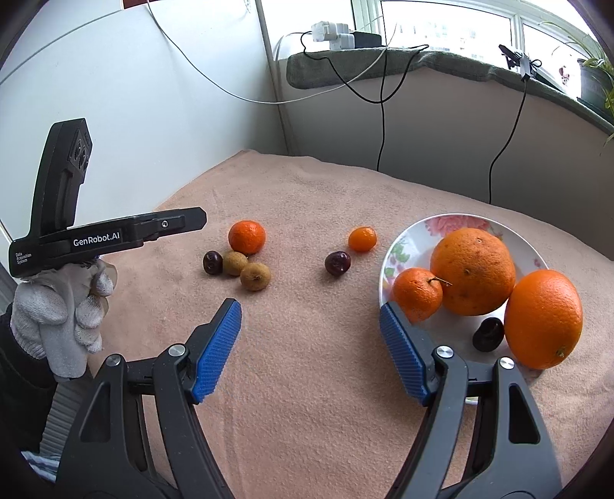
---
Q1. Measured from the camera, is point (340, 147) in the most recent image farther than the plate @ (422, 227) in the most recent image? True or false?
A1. True

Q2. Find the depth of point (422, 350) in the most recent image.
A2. About 7.2 centimetres

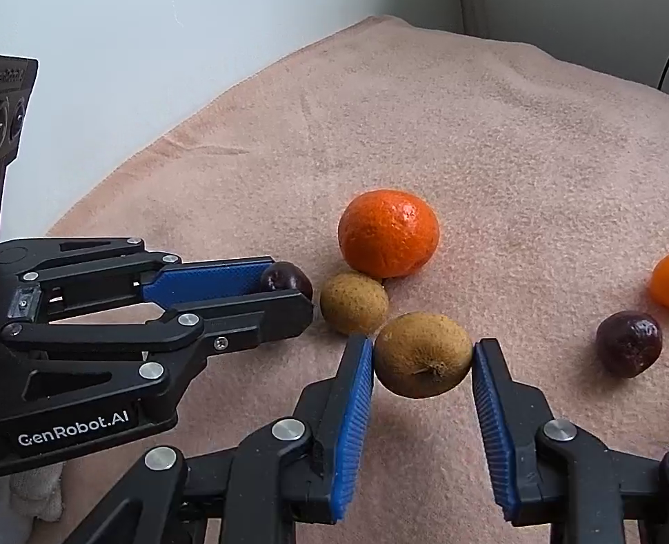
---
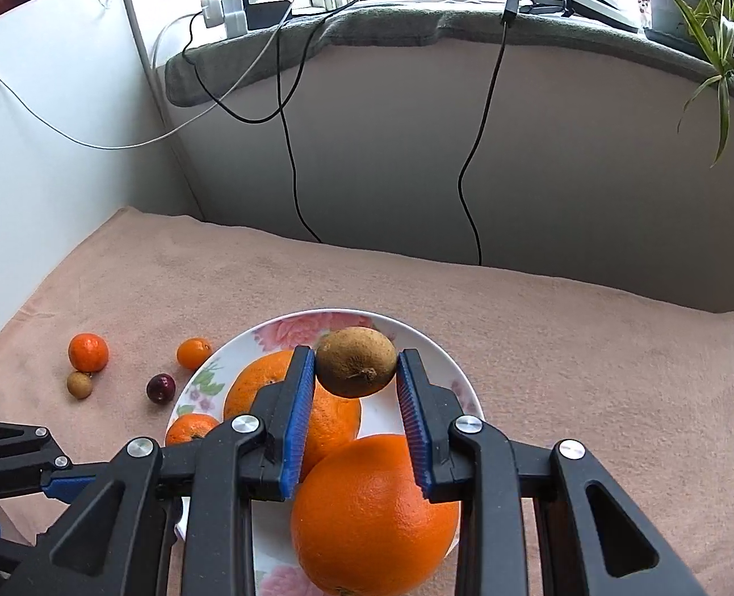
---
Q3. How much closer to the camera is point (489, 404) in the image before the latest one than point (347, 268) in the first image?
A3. 11.9 centimetres

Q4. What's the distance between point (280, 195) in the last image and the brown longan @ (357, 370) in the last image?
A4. About 41.8 centimetres

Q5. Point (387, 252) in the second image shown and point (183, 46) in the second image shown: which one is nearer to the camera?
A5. Point (387, 252) in the second image shown

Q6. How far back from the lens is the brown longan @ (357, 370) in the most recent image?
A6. About 11.5 centimetres

